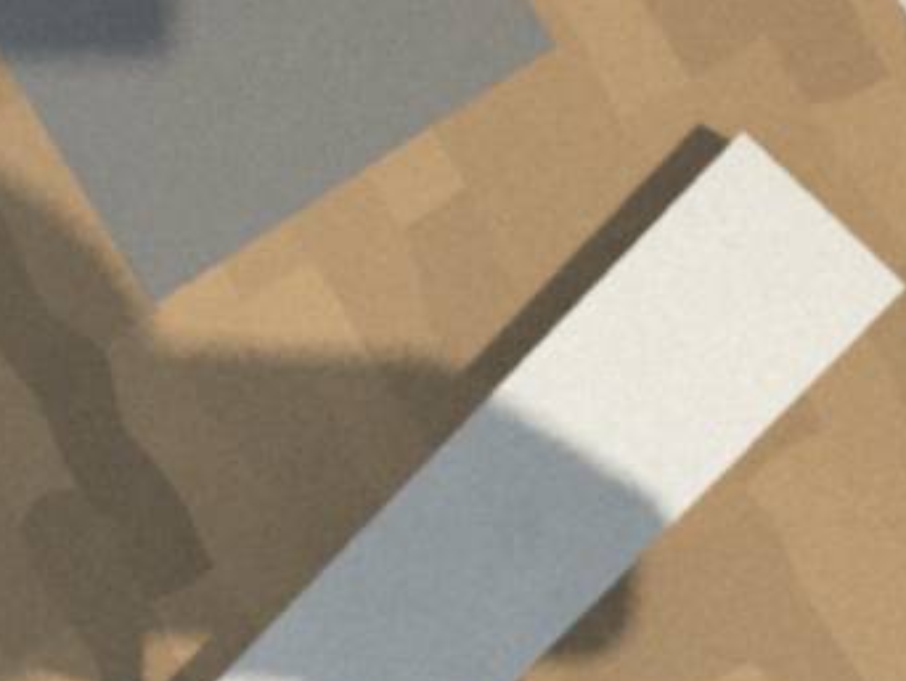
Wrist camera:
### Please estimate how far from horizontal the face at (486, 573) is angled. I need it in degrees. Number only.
0

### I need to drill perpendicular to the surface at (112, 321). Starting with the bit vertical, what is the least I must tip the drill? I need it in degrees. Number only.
0

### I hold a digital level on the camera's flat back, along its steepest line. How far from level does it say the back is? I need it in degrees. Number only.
9

